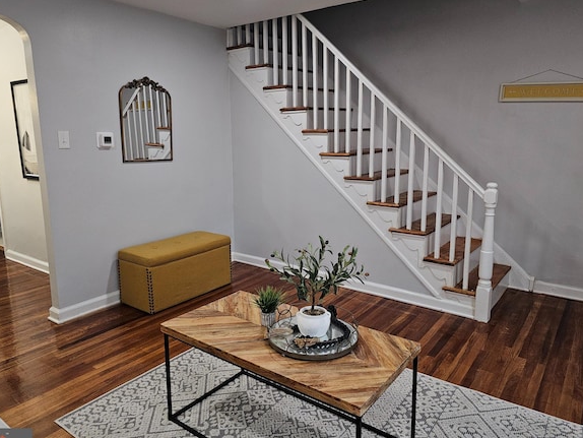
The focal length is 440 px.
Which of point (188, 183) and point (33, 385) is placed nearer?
point (33, 385)

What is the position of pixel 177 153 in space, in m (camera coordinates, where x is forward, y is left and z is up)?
(3.93, 1.03, 0.59)

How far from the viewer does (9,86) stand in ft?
13.6

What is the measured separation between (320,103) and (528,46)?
179 centimetres

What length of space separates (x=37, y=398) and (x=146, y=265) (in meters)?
1.20

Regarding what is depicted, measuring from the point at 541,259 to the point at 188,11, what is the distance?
11.8ft

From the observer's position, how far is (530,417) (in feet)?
7.14

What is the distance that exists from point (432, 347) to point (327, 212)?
59.4 inches

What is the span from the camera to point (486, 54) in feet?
12.4

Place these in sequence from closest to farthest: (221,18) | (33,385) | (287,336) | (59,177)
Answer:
1. (287,336)
2. (33,385)
3. (59,177)
4. (221,18)

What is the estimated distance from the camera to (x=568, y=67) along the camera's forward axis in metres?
3.46

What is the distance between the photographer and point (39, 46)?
9.39 feet

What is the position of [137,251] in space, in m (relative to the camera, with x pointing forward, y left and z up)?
(3.46, 1.22, -0.26)

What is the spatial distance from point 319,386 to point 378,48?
3.66 metres

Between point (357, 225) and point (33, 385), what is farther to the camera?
point (357, 225)

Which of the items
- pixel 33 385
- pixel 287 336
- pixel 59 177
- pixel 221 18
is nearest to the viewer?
pixel 287 336

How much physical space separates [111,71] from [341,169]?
2.00 meters

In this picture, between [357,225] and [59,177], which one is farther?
[357,225]

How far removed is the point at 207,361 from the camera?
267 cm

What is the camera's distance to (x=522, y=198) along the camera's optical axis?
3809mm

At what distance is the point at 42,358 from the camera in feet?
8.78

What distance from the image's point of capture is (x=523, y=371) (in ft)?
8.48

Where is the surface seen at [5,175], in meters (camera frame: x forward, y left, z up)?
(4.52, 2.99, 0.46)
